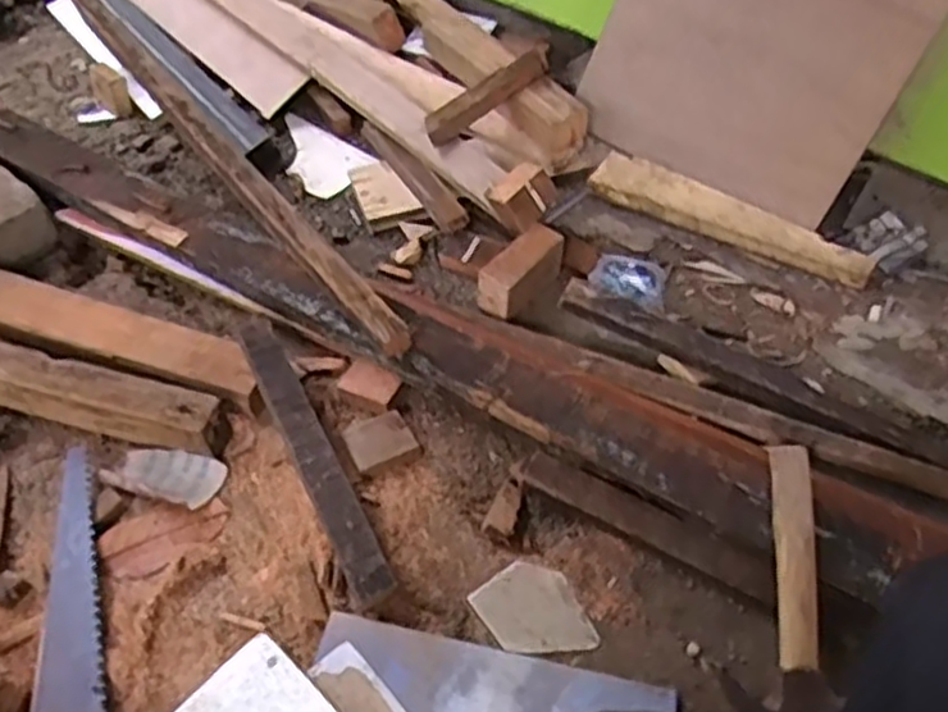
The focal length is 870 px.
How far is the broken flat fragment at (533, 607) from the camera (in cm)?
71.6
